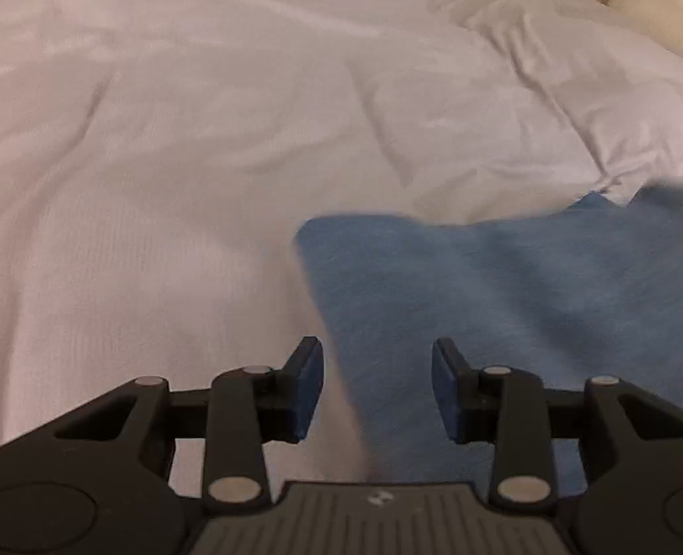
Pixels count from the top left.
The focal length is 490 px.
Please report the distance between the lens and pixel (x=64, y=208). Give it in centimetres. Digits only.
29.6
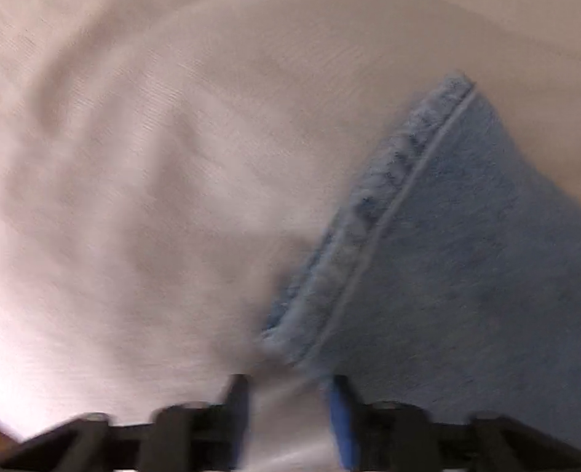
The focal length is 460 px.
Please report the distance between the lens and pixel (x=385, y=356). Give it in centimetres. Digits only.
18.3
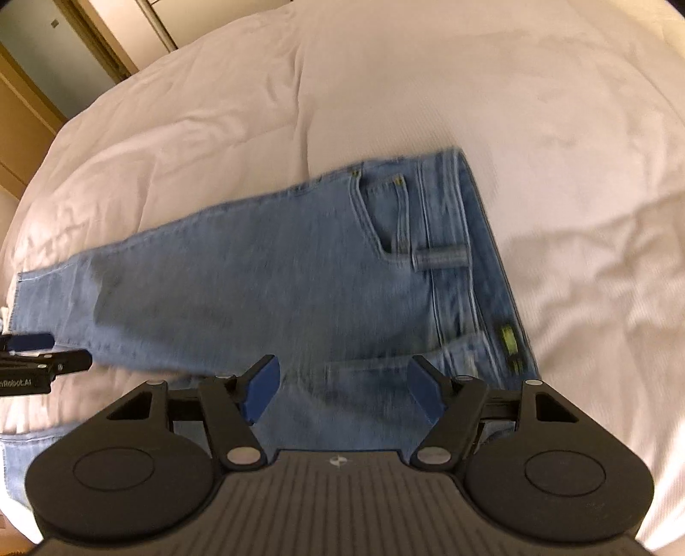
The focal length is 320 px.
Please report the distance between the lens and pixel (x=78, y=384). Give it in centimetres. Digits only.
34.3
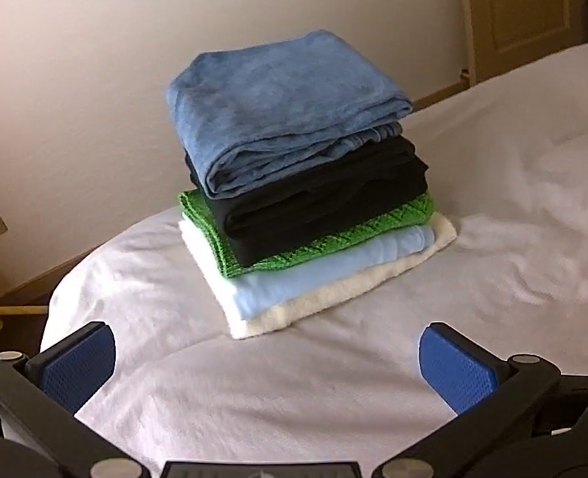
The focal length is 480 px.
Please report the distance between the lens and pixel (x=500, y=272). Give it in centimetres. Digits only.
56.0
